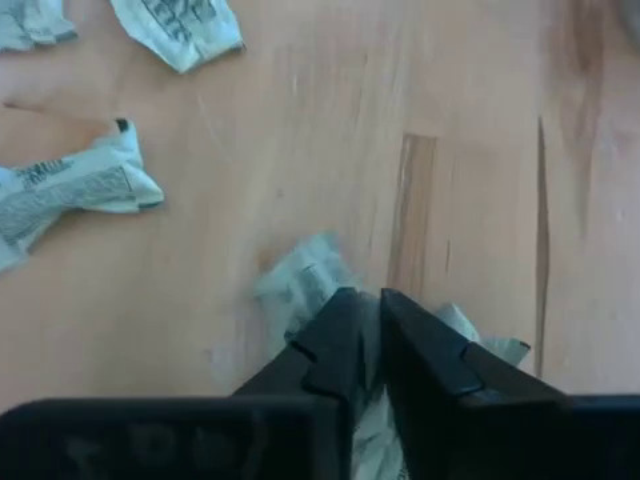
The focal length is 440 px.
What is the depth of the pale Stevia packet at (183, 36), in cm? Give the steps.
True size ≈ 3.2 cm
Endpoints: (132, 36), (240, 36)
Apparent size = 240 − 132 = 108 px
Distance = focal length × true size / apparent size = 440 × 3.2 / 108 = 13.0 cm
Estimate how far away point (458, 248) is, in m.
0.125
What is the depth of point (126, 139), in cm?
11.5
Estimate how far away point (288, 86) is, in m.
0.135
